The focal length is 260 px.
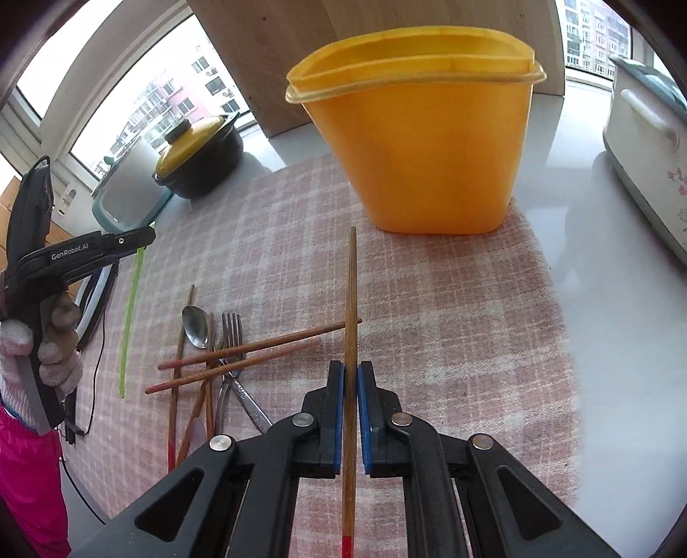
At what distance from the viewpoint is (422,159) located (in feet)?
0.418

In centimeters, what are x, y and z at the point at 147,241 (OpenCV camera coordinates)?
(-18.8, -5.4, 19.5)

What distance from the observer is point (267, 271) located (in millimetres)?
242

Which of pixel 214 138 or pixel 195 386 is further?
pixel 214 138

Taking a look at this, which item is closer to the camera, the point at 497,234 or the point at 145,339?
the point at 497,234

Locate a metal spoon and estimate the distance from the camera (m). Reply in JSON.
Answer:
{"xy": [196, 326], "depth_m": 0.228}

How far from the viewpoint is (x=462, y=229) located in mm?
183

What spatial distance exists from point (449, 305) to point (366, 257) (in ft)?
0.256

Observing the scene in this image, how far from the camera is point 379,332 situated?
0.602ft

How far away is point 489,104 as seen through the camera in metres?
0.081

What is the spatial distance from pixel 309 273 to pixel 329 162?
15.1cm

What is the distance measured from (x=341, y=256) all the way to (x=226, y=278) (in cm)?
12.9

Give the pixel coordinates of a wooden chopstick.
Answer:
(352, 295)

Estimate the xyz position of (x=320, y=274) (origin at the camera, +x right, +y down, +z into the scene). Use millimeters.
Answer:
(-21, -19, 220)

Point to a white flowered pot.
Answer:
(644, 142)

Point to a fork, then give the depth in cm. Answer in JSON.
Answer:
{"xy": [232, 330], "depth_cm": 21.7}

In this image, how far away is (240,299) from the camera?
0.784ft

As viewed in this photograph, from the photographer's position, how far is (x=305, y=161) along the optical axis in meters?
0.301

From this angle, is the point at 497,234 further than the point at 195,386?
No

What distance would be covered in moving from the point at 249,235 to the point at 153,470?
0.987 ft

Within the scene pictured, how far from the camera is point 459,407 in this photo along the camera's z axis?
145 mm

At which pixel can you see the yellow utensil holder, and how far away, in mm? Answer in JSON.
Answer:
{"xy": [429, 145], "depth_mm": 116}
